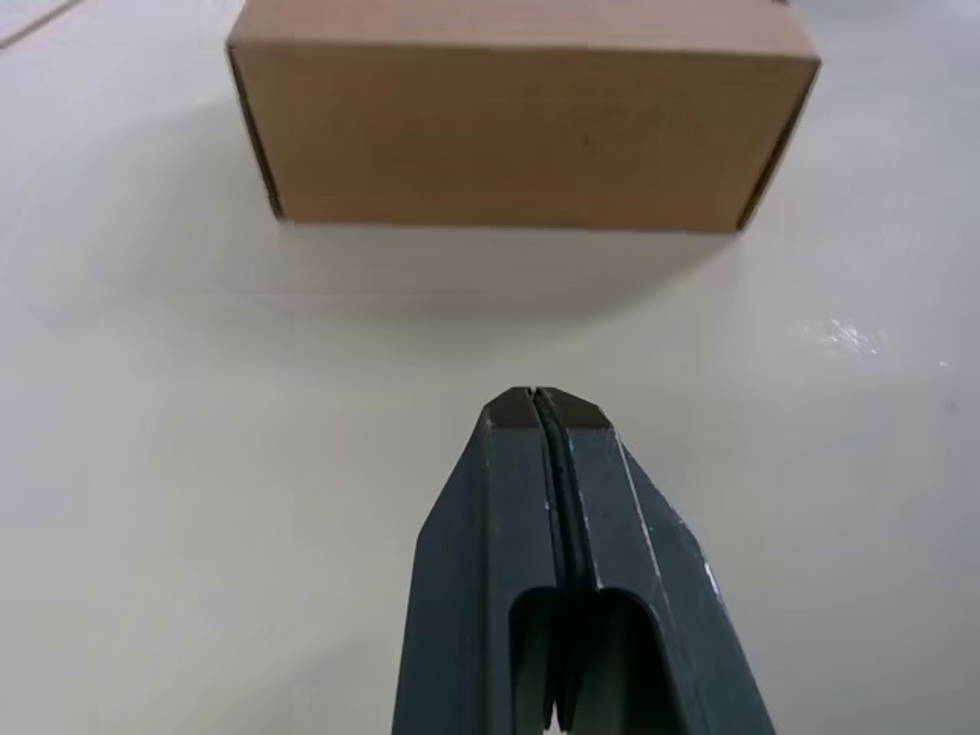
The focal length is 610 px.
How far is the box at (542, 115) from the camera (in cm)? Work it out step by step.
Physical size ~ 15.7 cm
Edge pixels: (244, 115), (798, 115)
Size in pixels = 798 - 244 = 554 px
Distance = focal length * physical size / size in pixels = 610 * 15.7 / 554 = 17.3 cm
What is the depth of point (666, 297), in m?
0.18
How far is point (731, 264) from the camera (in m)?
0.19
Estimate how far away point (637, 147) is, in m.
0.18
